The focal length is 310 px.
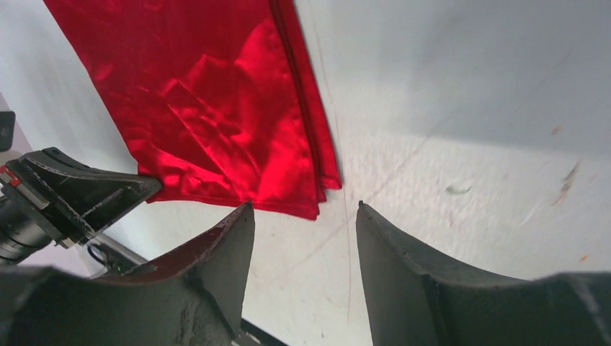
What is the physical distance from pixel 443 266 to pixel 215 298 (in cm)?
6.1

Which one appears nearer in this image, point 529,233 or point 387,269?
point 387,269

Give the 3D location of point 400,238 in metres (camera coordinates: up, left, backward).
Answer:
(-0.021, -0.029, -0.098)

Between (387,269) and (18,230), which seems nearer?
(387,269)

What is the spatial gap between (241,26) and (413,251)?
16.7 cm

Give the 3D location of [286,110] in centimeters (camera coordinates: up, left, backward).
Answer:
(4.0, 1.4, -20.1)

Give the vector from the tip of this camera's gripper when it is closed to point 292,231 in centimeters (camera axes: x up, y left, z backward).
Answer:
(-3.1, 1.1, -10.8)

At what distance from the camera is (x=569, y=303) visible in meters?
0.033

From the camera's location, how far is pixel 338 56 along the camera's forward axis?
0.552 ft

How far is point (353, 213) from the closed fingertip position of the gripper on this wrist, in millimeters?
72

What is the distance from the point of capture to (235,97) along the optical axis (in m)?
0.223

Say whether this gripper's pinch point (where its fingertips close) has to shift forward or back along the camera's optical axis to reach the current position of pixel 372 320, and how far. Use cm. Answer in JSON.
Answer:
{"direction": "back", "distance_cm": 3.4}

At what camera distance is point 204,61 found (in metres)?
0.222

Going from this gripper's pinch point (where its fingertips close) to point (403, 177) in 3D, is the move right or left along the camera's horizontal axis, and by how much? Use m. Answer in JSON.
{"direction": "right", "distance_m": 0.057}

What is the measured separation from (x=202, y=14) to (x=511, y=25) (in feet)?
0.581

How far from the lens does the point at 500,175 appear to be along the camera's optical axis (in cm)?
15.0

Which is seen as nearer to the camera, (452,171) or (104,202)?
(452,171)

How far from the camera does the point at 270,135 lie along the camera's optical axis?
0.720 feet

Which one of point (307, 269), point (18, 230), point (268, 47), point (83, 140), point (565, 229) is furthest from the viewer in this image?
point (83, 140)

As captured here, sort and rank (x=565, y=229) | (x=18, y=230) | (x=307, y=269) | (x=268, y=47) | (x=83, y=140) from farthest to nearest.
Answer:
(x=83, y=140) > (x=18, y=230) > (x=307, y=269) > (x=268, y=47) > (x=565, y=229)

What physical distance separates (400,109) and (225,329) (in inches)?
5.07

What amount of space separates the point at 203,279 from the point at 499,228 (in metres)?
0.152

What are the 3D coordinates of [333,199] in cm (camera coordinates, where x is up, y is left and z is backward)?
(-1.8, -1.7, -21.7)

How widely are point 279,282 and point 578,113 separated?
0.869 feet

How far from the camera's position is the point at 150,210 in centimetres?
40.3

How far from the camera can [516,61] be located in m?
0.126

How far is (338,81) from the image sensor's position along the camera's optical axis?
17.5 centimetres
